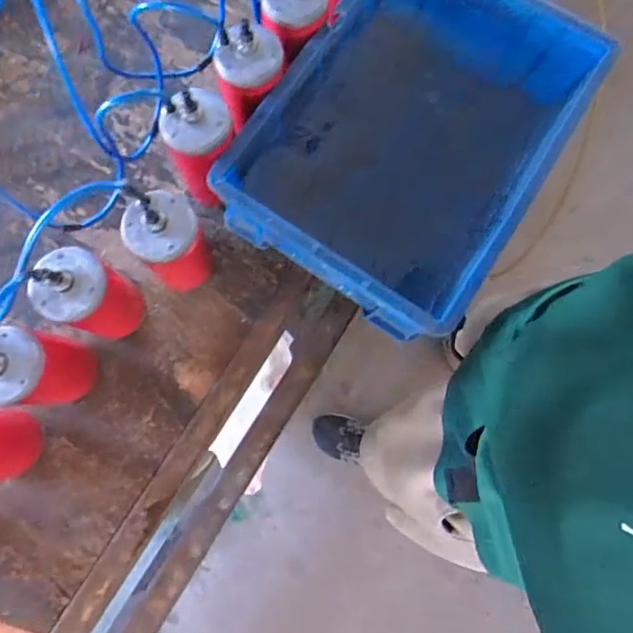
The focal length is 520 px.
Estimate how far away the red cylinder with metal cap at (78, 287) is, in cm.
58.1
